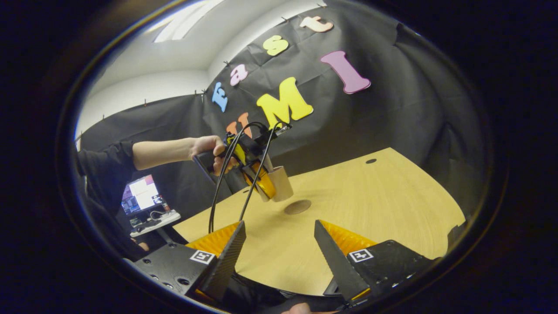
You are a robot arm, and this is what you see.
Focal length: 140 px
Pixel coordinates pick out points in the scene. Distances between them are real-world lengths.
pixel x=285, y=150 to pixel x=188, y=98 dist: 1.478 meters
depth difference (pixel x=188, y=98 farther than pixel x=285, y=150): 0.378 meters
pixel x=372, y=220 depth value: 0.211 meters
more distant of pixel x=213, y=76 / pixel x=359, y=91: pixel x=213, y=76
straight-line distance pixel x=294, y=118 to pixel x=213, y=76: 1.736 meters
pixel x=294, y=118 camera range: 0.796 meters
